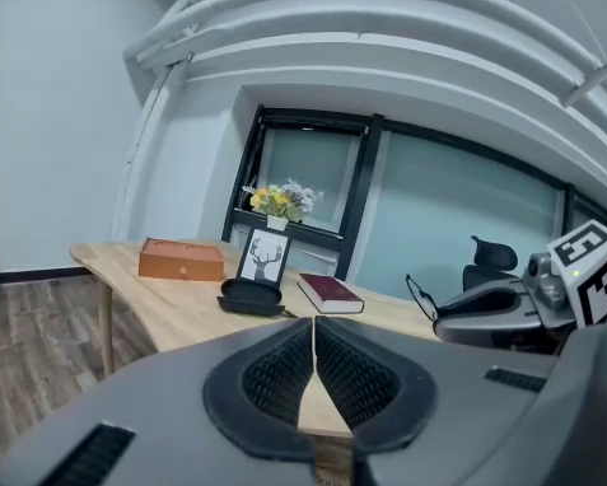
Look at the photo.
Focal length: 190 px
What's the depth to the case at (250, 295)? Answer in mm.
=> Approx. 503 mm.
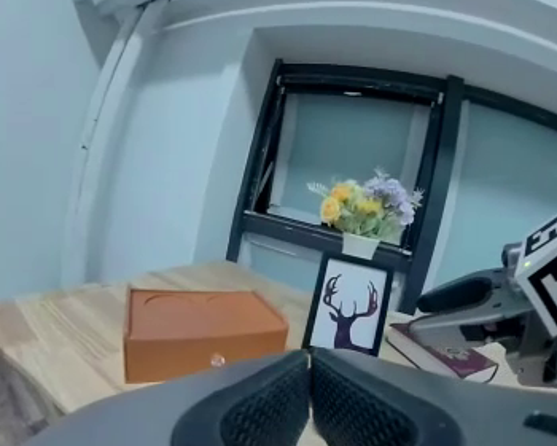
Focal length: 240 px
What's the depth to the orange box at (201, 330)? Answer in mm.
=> Approx. 318 mm.
